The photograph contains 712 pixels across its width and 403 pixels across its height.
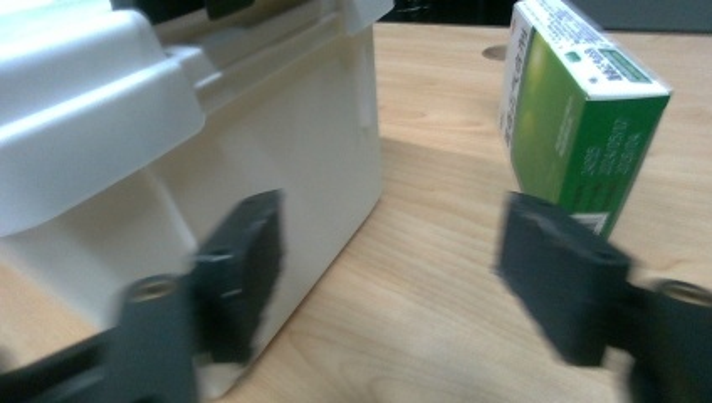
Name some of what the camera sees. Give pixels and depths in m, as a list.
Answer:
- green carton (580, 108): 0.139 m
- box (168, 126): 0.089 m

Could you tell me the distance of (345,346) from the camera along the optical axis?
169mm

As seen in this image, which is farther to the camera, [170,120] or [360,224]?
[360,224]

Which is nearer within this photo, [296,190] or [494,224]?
[296,190]

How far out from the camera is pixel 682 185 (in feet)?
0.72

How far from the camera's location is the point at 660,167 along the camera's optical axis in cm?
23.5

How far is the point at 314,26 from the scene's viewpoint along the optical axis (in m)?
0.13

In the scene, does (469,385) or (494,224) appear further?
(494,224)

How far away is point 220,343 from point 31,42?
0.07 m

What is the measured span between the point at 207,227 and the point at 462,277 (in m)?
0.13

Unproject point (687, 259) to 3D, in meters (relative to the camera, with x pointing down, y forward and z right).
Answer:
(0.029, 0.181, 0.166)

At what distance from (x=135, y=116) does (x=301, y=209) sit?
87 millimetres

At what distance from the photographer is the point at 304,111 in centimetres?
14.5

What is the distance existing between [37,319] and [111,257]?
0.555ft

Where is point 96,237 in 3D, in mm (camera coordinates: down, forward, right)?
(9, 88, -63)

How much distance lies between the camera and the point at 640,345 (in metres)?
0.06

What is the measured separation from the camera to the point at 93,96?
7.6 centimetres

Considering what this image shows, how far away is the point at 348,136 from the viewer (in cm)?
17.9
